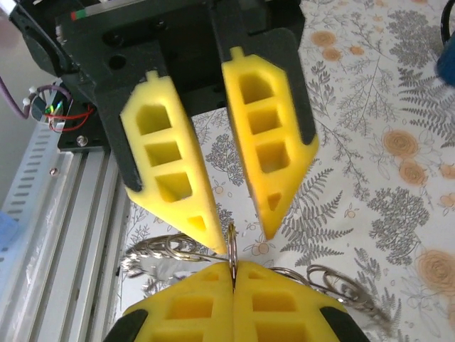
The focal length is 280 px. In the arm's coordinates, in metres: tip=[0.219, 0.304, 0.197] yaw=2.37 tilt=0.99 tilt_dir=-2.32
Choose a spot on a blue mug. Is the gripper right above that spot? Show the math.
Blue mug: pixel (441, 68)
Where the gripper would land: (239, 317)
Offset right in the picture ≈ 0.285 m
Offset up in the picture ≈ 0.290 m
Picture right, in the arm's axes = (cos(yaw), sin(yaw)) = (cos(2.37), sin(2.37)) = (-0.717, 0.697)
Picture up, in the arm's axes = (-sin(yaw), cos(yaw)) = (-0.697, -0.717)
Move = offset right × picture right + offset up × picture up = 0.285 × (-0.717, 0.697) + 0.290 × (-0.697, -0.717) = (-0.406, -0.009) m
Target = tip + move = (0.219, 0.304) + (-0.406, -0.009) = (-0.187, 0.295) m
Length of the move = √((-0.406)² + (-0.009)²) = 0.406 m
Lined up (within 0.02 m)? 0.406 ≥ 0.02, so no
